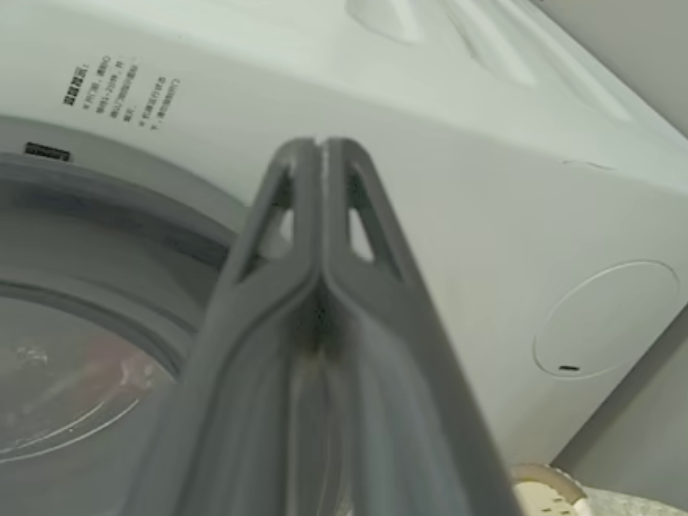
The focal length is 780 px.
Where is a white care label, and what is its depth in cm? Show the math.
Position in the image: (114, 87)
Endpoints: (71, 72), (172, 105)
Size in pixels = sqrt((172 - 71)^2 + (105 - 72)^2) = 106 px
Actual size: about 4.2 cm
Distance from the camera = focal length * actual size / size in pixels = 780 * 4.2 / 106 = 30.9 cm
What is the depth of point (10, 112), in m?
0.319
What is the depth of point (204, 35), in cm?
31.2
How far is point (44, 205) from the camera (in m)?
0.302
